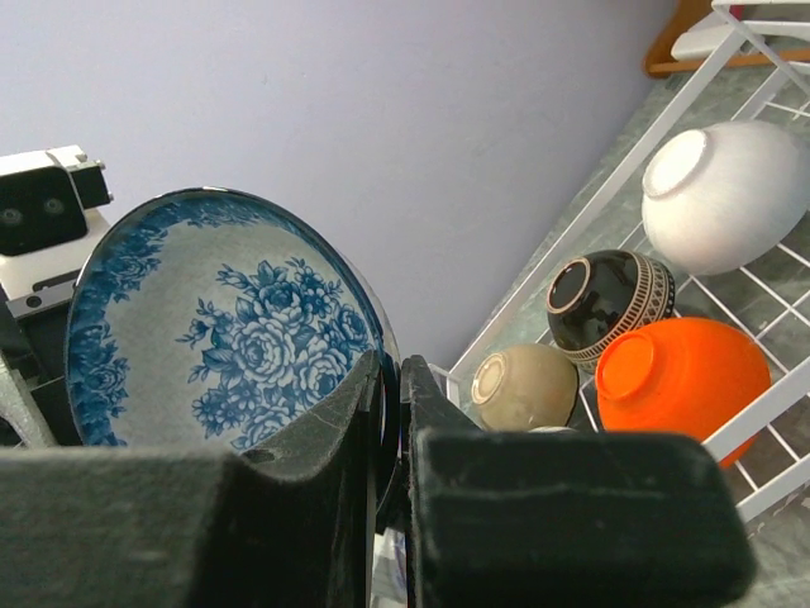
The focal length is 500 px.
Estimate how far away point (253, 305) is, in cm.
18.4
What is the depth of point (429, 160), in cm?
72.1
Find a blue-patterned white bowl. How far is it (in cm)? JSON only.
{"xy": [218, 319], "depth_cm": 18.6}
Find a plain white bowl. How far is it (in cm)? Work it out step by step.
Location: (727, 184)
Edge pixels: (726, 123), (726, 271)
Size in pixels = 271 - 123 = 148 px
True size ≈ 10.2 cm
Distance from the camera = focal length × true size / size in pixels = 500 × 10.2 / 148 = 34.5 cm
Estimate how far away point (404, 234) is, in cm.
76.6
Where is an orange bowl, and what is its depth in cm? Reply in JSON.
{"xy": [681, 376], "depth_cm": 28.7}
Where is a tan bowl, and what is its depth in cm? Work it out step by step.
Location: (524, 385)
Edge pixels: (472, 387), (576, 387)
Size in pixels = 576 - 472 = 104 px
True size ≈ 9.5 cm
Distance from the camera = focal length × true size / size in pixels = 500 × 9.5 / 104 = 45.7 cm
